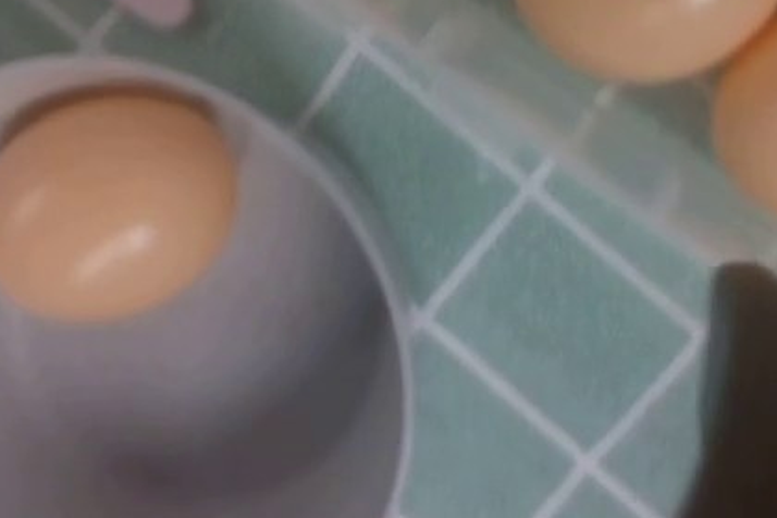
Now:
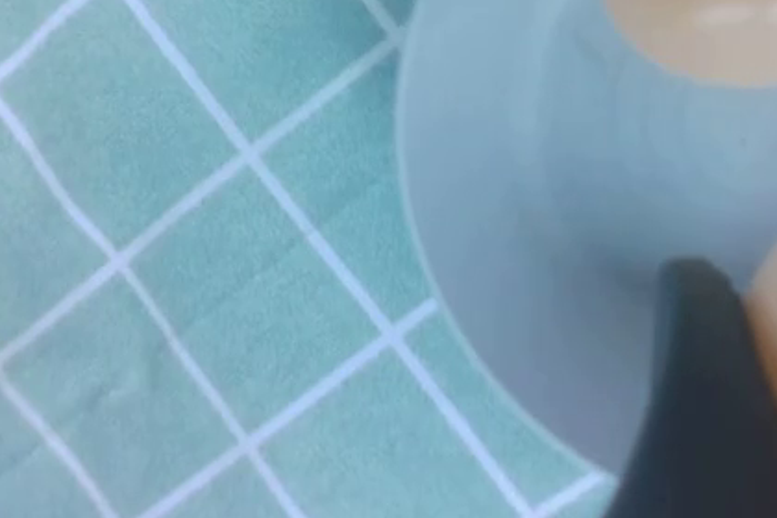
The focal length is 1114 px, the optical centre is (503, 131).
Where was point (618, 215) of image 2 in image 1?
[123, 414]
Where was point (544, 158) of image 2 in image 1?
[49, 381]
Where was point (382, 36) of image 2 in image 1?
out of view
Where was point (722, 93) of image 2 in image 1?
[177, 297]
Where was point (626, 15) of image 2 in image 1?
[8, 286]
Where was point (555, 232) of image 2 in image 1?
[67, 443]
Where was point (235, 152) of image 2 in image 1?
out of view
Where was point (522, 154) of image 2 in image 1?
[26, 384]
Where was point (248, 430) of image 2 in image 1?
out of view
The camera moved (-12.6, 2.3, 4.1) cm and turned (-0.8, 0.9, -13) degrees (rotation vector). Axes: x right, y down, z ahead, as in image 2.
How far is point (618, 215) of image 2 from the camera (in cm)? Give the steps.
In image 1: (123, 414)
Lens distortion: small
Without the rotation = (123, 414) rotated by (0.8, -0.9, 13) degrees = (52, 304)
Shift in x = 52 - 618 = -566 px
Pixels from centre = 52 - 503 = -451 px
Depth = (focal length * move right - pixels from centre * move ahead) / shift = (1114 * (-12.6) - (-451) * 4.1) / (-566) = (-14036.4 - (-1849.1)) / (-566) = -12187.3 / (-566) = 21.5 cm
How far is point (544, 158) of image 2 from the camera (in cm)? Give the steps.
In image 1: (49, 381)
Lens distortion: small
Without the rotation = (49, 381) rotated by (0.8, -0.9, 13) degrees = (-13, 256)
Shift in x = -13 - 544 = -557 px
Pixels from centre = -13 - 503 = -516 px
Depth = (focal length * move right - pixels from centre * move ahead) / shift = (1114 * (-12.6) - (-516) * 4.1) / (-557) = (-14036.4 - (-2115.6)) / (-557) = -11920.8 / (-557) = 21.4 cm
